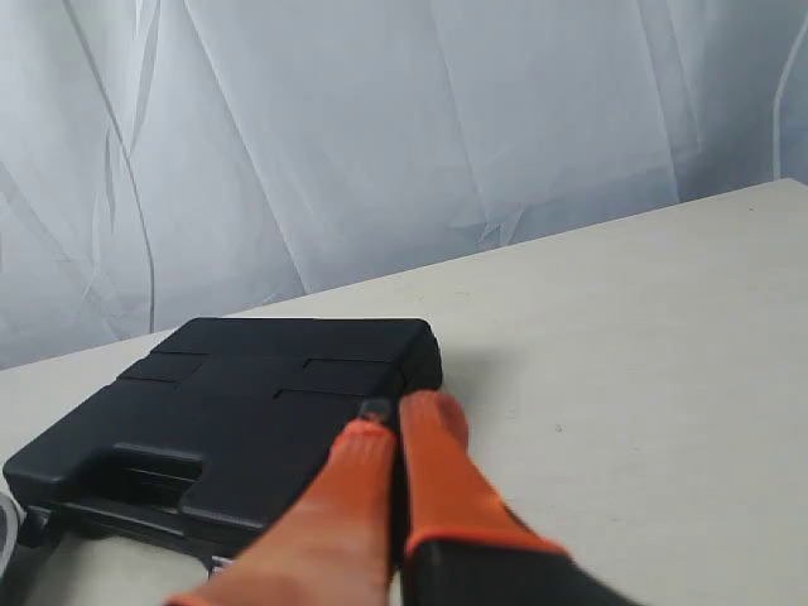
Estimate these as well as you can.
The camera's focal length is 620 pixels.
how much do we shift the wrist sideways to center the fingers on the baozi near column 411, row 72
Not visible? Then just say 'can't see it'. can't see it
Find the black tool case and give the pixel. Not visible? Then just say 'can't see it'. column 239, row 403
